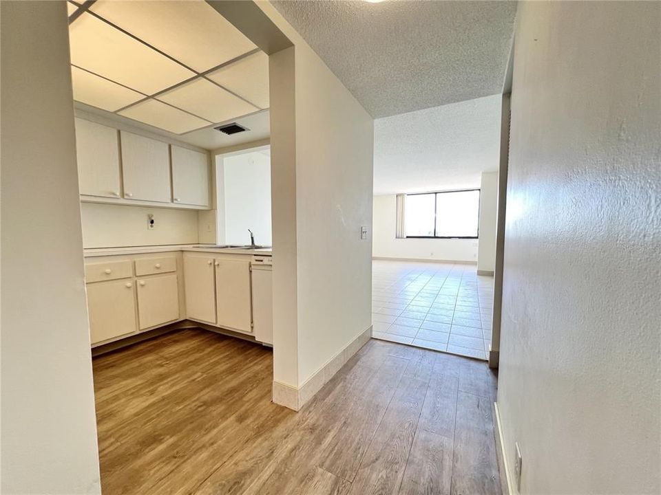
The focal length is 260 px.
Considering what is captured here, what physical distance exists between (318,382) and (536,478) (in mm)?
1264

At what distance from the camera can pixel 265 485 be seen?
43.6 inches

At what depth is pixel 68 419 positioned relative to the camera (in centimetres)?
47

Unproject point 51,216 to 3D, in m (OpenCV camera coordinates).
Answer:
(-0.48, -0.05, 0.45)

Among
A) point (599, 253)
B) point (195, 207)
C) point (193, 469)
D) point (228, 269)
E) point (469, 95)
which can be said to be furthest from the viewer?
point (195, 207)

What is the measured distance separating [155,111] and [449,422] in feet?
10.6

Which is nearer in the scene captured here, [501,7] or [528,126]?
[528,126]

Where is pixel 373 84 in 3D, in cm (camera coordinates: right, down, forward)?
(32, -122, 195)

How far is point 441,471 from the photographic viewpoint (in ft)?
3.86

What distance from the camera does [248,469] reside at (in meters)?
1.17

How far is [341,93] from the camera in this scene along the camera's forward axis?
1.94m

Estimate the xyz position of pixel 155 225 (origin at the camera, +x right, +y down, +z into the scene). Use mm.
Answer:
(-2078, -266, 3084)

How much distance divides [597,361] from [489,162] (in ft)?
17.9

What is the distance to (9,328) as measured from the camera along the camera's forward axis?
1.30 ft

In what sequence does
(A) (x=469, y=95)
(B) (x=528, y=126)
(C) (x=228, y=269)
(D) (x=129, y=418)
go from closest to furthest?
(B) (x=528, y=126) → (D) (x=129, y=418) → (A) (x=469, y=95) → (C) (x=228, y=269)

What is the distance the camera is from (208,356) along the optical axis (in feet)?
7.45

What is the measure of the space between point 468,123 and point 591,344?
3.26m

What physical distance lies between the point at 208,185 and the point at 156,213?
69cm

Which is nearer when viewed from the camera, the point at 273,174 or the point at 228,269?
the point at 273,174

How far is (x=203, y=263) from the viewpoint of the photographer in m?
2.69

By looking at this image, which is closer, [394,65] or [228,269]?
[394,65]

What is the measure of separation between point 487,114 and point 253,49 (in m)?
2.49

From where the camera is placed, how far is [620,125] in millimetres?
381
